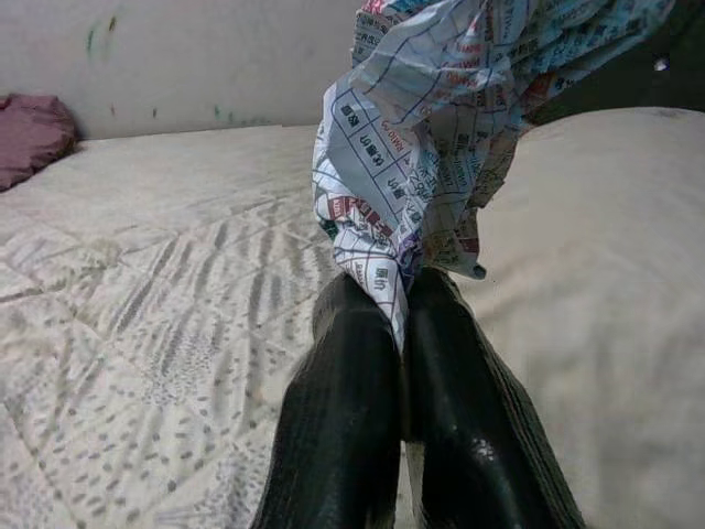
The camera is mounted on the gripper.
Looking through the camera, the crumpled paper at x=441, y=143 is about 88 mm away.
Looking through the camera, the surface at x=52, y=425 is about 364 mm away.
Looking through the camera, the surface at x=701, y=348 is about 213 mm away.
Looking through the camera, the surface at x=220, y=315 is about 484 mm away.
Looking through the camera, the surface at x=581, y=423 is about 231 mm away.
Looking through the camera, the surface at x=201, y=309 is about 498 mm away.
